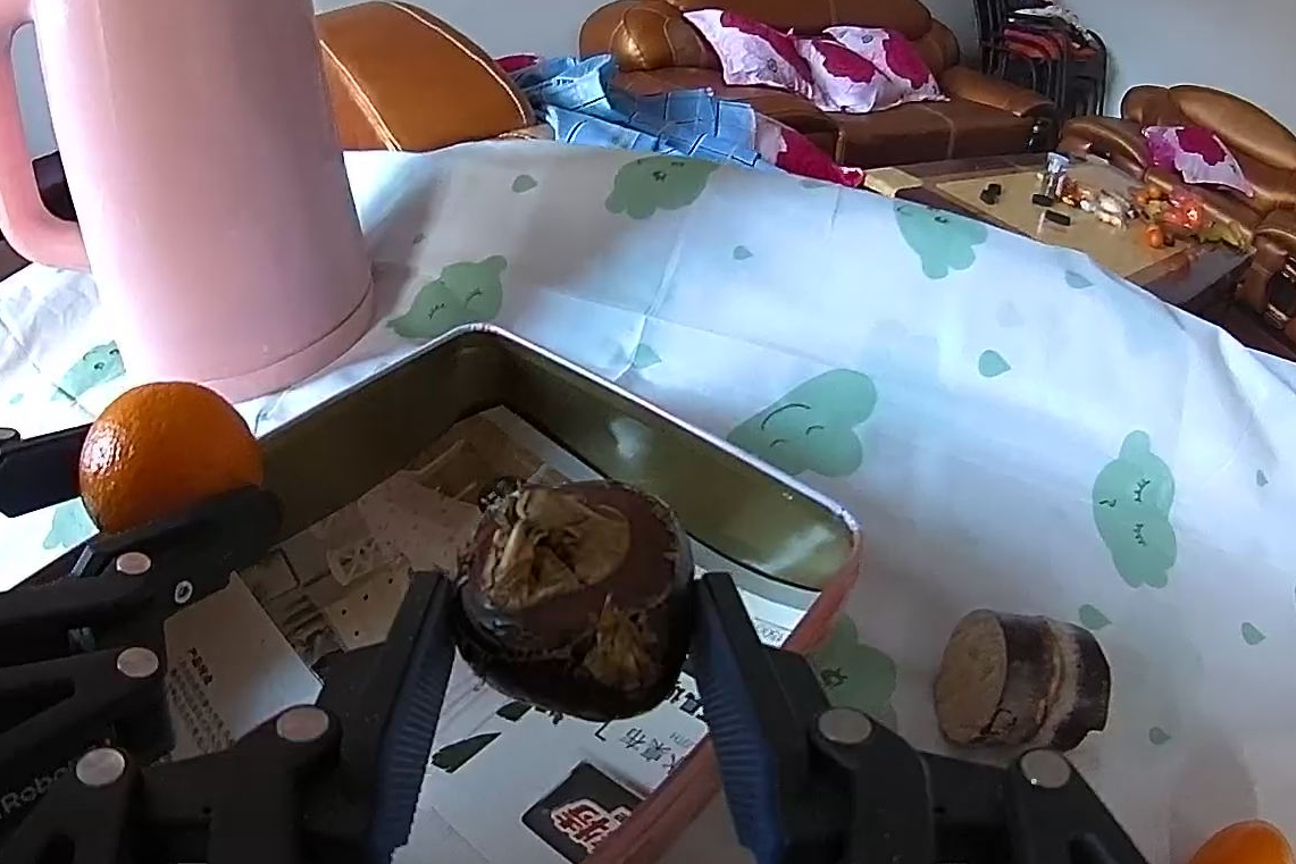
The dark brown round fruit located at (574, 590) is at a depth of 10.7 cm.
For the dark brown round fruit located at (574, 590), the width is 3.8 cm.
